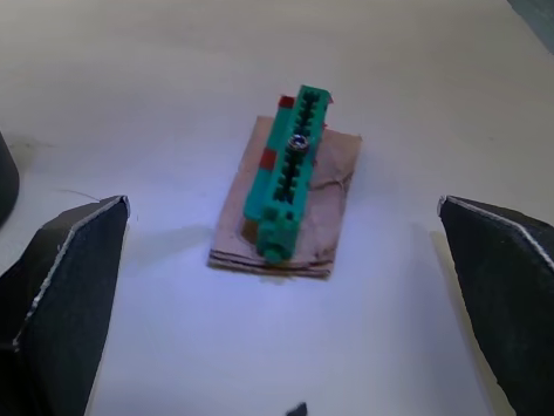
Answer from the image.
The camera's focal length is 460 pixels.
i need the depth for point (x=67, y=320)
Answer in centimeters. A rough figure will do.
It's about 7 centimeters away.

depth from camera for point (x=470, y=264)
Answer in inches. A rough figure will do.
4 inches, roughly.

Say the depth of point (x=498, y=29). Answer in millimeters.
The depth is 172 millimeters.

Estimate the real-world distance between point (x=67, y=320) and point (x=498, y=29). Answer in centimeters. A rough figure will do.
About 18 centimeters.

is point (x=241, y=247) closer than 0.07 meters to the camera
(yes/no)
no

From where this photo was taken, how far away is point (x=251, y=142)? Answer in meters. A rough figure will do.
Point (x=251, y=142) sits about 0.12 meters away.

